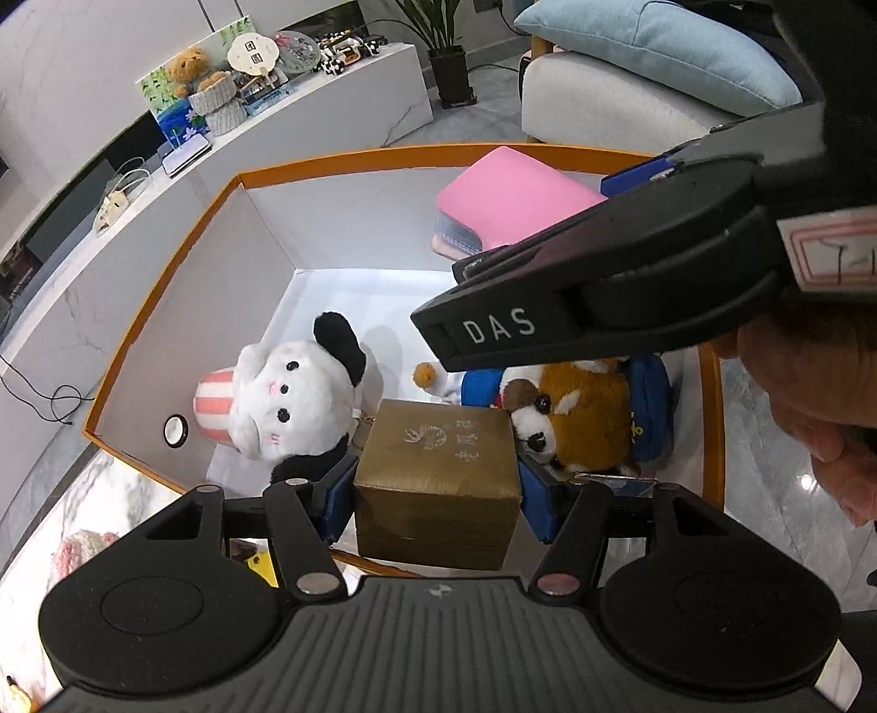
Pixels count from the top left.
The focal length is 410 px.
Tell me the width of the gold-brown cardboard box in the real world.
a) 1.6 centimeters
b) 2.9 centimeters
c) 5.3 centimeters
c) 5.3 centimeters
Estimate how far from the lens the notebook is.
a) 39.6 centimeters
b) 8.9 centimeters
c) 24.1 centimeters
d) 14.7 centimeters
d) 14.7 centimeters
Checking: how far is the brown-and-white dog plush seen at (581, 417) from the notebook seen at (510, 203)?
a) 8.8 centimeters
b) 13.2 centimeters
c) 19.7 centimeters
a) 8.8 centimeters
